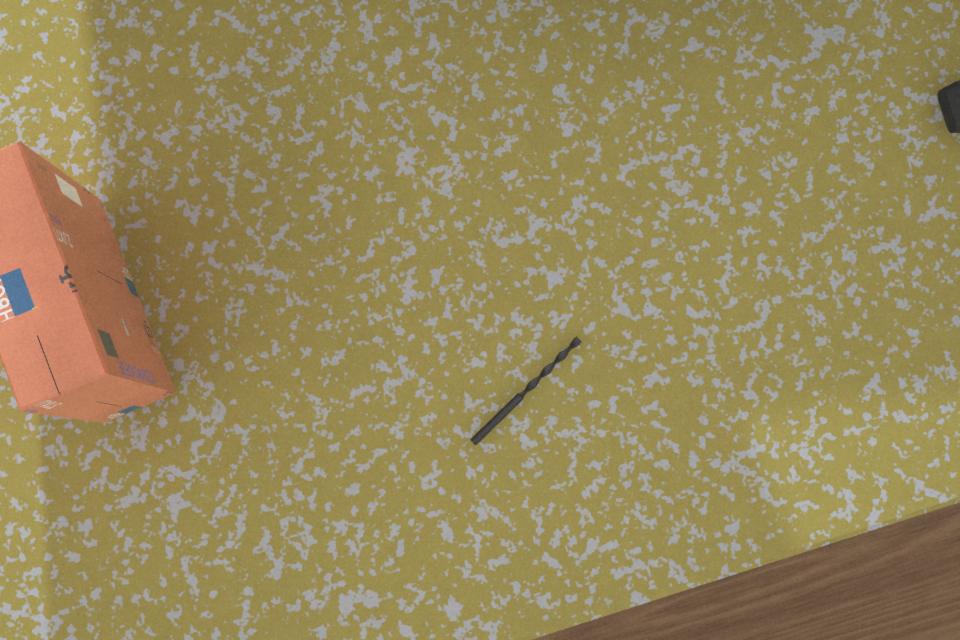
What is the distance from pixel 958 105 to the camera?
452mm

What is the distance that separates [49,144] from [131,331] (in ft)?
0.30

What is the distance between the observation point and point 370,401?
448 millimetres

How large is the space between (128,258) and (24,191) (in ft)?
0.27

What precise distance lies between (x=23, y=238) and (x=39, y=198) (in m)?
0.01

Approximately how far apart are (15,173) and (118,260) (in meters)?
0.07

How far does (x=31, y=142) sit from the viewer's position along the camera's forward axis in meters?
0.46

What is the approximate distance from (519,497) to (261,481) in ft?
0.30

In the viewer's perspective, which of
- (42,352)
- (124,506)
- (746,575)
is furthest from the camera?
(746,575)

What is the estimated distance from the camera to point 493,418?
44.5 cm

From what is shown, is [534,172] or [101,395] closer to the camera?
[101,395]

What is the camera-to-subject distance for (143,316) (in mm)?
446

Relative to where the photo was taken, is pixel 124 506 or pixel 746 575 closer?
pixel 124 506

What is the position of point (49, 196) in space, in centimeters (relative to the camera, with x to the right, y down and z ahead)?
(-13.4, -3.8, 38.4)

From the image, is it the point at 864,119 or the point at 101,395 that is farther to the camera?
the point at 864,119

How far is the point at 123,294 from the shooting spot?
0.43m

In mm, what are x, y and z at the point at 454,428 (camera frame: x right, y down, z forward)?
(-9, 39, 447)

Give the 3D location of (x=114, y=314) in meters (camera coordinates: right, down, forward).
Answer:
(-0.120, -0.002, 0.404)

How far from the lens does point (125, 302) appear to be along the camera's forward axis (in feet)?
1.40

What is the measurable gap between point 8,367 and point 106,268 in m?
0.06

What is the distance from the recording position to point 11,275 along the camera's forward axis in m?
0.37

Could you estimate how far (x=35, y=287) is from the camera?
0.37 m

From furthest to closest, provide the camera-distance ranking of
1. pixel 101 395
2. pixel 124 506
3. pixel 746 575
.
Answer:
pixel 746 575
pixel 124 506
pixel 101 395
